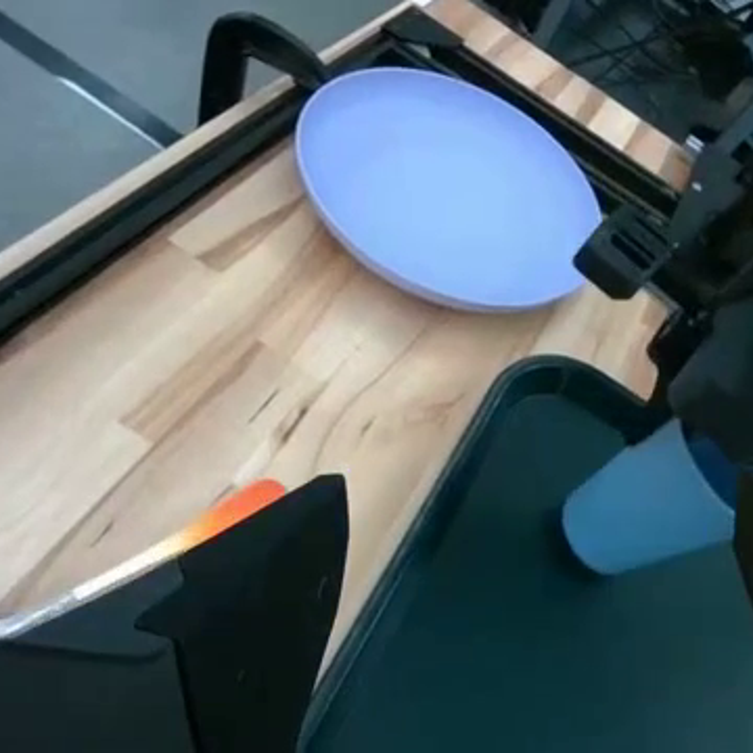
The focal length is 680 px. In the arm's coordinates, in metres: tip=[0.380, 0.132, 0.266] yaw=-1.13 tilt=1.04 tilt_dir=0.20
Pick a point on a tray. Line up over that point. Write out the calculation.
Tray: at (507, 655)
Going straight down, the gripper lands at: (273, 751)
Offset right in the image ≈ 0.117 m
Offset up in the image ≈ 0.054 m
Image right, in the arm's axes = (cos(yaw), sin(yaw)) = (cos(-1.13), sin(-1.13)) = (0.427, -0.904)
Image up, in the arm's axes = (-sin(yaw), cos(yaw)) = (0.904, 0.427)
Move = offset right × image right + offset up × image up = 0.117 × (0.427, -0.904) + 0.054 × (0.904, 0.427) = (0.099, -0.083) m
New position = tip + move = (0.380, 0.132) + (0.099, -0.083) = (0.479, 0.049) m
Length of the move = √(0.099² + (-0.083)²) = 0.129 m
Lined up before the move (within 0.02 m)? 0.129 ≥ 0.02, so no
